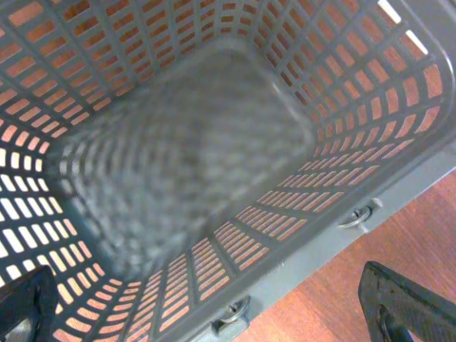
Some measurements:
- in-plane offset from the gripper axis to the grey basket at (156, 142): Left by 8.1 cm, then down by 8.7 cm.
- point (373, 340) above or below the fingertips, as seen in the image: Below.
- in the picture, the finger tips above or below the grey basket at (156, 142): Below.
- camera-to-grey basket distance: 45.1 cm.
